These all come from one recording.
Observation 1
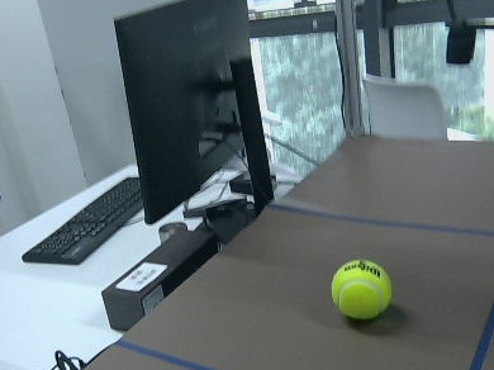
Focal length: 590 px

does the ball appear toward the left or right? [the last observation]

right

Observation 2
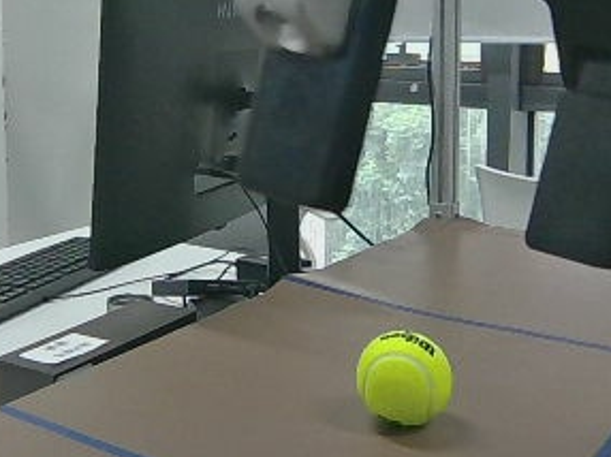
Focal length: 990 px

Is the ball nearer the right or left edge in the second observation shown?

right

